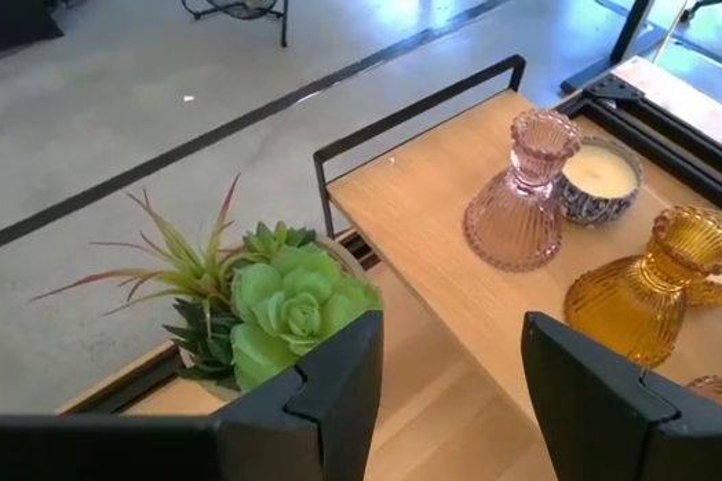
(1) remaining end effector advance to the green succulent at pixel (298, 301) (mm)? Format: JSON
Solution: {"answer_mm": 151}
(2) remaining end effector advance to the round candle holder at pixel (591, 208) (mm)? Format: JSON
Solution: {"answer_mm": 200}
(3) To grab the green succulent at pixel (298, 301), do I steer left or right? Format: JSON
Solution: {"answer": "left"}
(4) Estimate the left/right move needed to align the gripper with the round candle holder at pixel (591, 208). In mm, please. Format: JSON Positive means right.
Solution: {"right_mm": 113}
